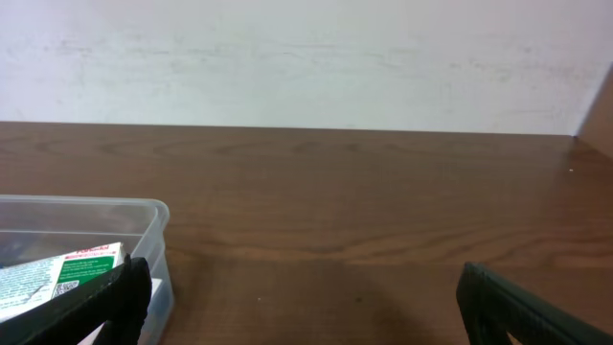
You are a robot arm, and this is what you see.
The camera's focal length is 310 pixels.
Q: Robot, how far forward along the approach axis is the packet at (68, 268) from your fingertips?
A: 0.103 m forward.
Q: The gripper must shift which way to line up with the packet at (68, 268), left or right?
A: Left!
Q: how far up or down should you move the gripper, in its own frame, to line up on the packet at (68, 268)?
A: 0.089 m down.
